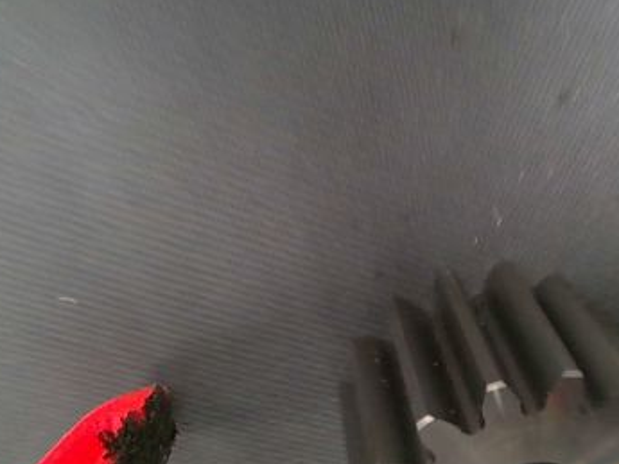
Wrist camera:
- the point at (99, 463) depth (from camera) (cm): 8.3
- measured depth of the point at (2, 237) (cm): 9.1
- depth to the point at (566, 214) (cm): 9.3
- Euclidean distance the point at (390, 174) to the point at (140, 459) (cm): 4.9
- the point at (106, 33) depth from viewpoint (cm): 8.0
